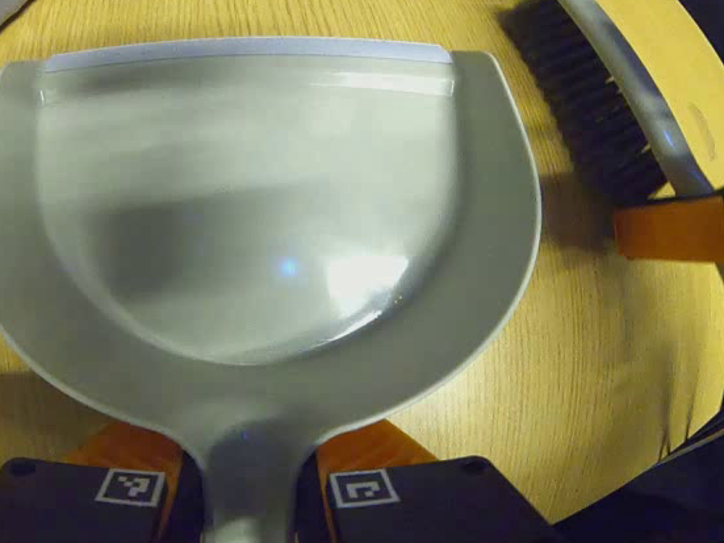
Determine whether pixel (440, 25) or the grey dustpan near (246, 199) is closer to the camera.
The grey dustpan near (246, 199), by the look of it.
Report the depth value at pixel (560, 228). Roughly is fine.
Roughly 18 cm from the viewpoint.
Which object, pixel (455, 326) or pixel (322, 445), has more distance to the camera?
Pixel (455, 326) lies farther out.
